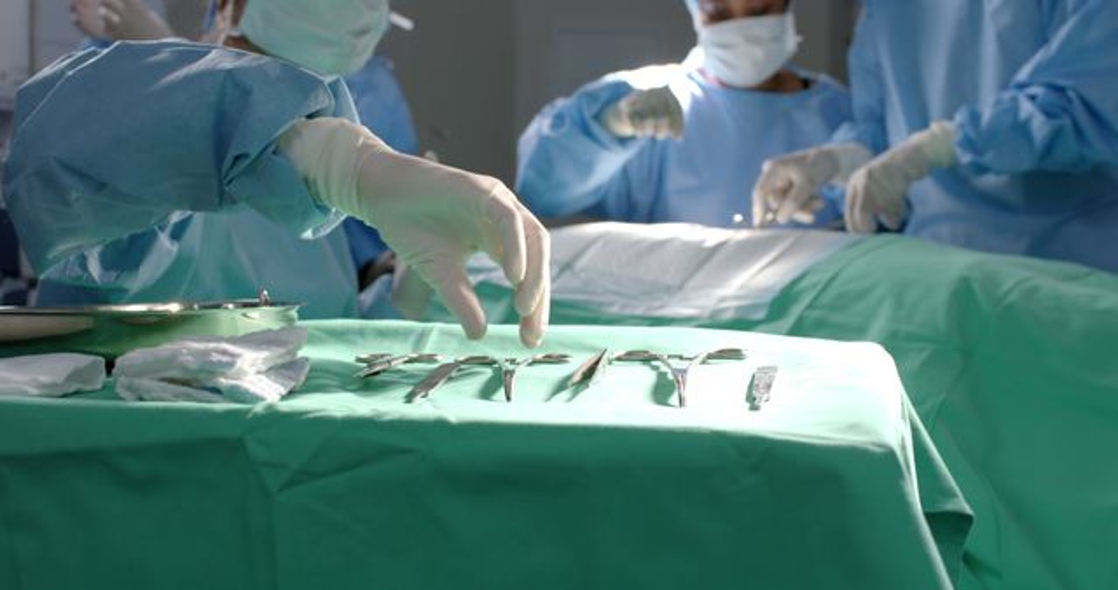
**Question:** 0.06 m: is the white latex glove at [430, 219] wider than that?
**Answer:** yep

**Question:** Estimate the true distance between the metal forceps at [687, 369] and the surgical face mask at [748, 48]. No need to be exact.
**Answer:** 1.1 m

**Question:** How far is the white latex glove at [430, 219] to the blue scrub top at [671, 164]? No need to be exact.
**Answer:** 1.0 m

